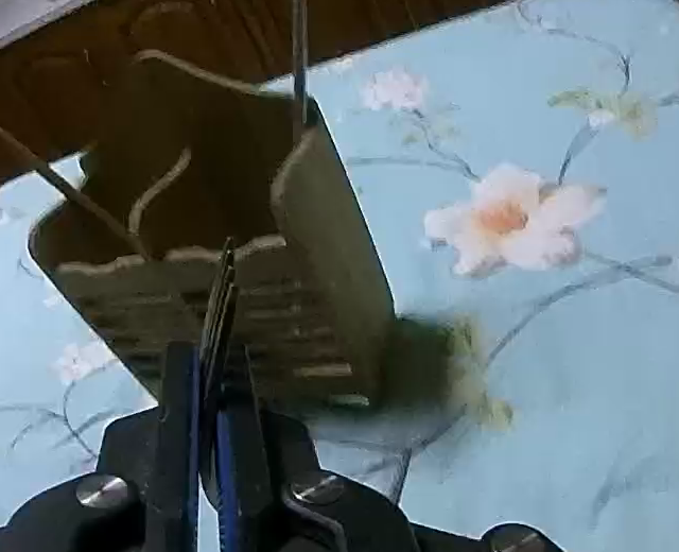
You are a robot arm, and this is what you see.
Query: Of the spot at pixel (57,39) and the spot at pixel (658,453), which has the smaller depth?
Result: spot at pixel (658,453)
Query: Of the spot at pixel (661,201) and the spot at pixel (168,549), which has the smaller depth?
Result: spot at pixel (168,549)
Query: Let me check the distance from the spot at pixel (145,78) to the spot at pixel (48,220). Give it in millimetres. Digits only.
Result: 93
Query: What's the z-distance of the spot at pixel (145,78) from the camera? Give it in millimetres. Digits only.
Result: 299
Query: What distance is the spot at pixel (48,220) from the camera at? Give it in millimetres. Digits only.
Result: 319
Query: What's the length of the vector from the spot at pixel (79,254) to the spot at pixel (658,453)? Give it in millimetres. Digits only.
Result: 305
